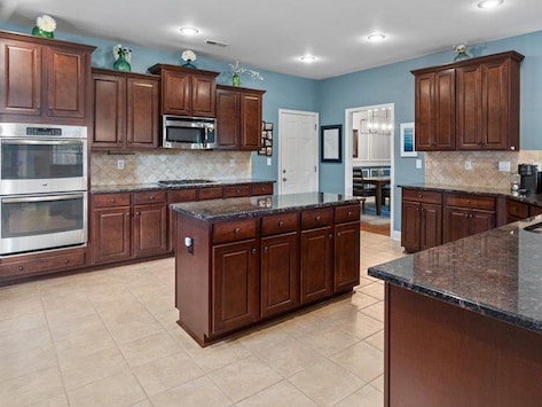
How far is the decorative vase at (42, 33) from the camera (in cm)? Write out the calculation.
Edge pixels: (31, 30), (54, 35)
Physical size ≈ 22.6 cm
Size in pixels = √((54 - 31)² + (35 - 30)²) = 24 px
Focal length ≈ 370 px
Distance = focal length × physical size / size in pixels = 370 × 22.6 / 24 = 348.4 cm
